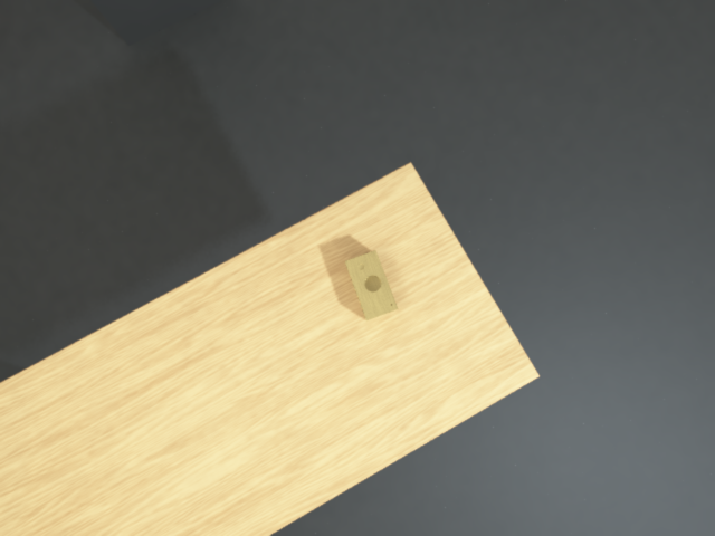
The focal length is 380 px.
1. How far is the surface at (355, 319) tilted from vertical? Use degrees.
90 degrees.
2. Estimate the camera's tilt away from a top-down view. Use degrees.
7 degrees.
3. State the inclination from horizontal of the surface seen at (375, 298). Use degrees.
0 degrees.
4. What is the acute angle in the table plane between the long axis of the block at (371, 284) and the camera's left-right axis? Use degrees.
70 degrees.
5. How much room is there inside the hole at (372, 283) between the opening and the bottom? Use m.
0.019 metres.
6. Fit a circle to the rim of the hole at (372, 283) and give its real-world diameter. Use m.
0.035 metres.
